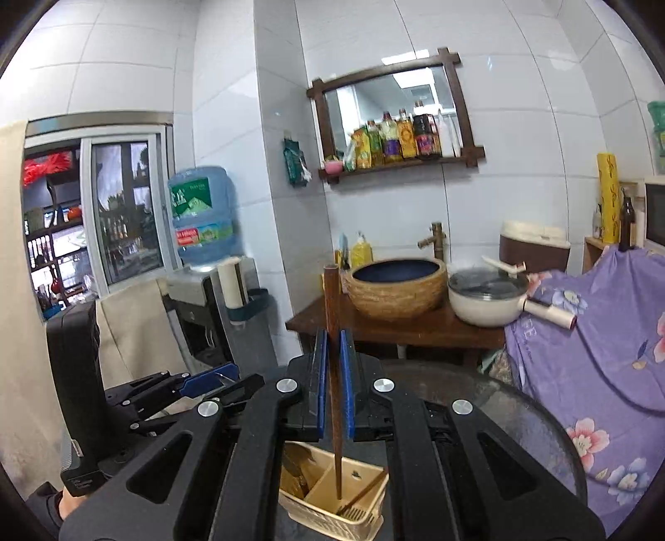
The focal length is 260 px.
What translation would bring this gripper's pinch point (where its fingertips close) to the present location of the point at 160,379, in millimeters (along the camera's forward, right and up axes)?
(43, -152, -60)

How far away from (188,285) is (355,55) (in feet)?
4.346

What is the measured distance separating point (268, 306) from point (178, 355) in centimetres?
52.5

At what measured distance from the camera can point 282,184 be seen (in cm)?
98.9

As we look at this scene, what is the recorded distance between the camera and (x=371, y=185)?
3.770 ft

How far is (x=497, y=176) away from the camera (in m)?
0.866

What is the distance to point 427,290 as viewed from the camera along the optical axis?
78.1 centimetres

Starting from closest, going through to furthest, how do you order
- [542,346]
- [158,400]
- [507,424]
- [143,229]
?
[158,400]
[507,424]
[542,346]
[143,229]

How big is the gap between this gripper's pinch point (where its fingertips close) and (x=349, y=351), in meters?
0.032

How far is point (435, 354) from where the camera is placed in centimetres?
76.9

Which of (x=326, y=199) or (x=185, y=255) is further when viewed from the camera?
(x=326, y=199)

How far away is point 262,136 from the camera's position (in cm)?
87.5

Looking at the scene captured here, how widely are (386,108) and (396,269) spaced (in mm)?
746

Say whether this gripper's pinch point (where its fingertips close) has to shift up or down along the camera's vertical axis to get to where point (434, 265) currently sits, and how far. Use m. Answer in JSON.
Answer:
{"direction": "up", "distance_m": 0.050}

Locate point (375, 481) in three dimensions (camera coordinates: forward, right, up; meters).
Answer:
(0.192, 0.044, -0.217)

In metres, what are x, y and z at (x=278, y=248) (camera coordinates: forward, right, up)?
(0.982, -0.210, 0.080)

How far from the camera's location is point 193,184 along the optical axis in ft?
2.698

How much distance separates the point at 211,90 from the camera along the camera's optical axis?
93.9 cm

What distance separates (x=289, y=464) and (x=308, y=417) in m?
0.269

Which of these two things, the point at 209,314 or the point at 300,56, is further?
the point at 300,56

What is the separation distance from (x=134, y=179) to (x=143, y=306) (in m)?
0.581

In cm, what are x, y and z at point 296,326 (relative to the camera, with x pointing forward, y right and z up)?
(96.8, -13.6, -22.2)

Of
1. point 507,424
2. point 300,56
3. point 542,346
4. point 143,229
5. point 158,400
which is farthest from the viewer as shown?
point 300,56

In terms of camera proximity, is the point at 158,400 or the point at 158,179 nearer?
the point at 158,400

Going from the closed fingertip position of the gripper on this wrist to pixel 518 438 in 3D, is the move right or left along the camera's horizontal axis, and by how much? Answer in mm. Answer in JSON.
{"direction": "right", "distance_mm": 330}

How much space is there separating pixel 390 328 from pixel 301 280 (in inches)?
17.84

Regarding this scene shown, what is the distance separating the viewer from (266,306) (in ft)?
3.285
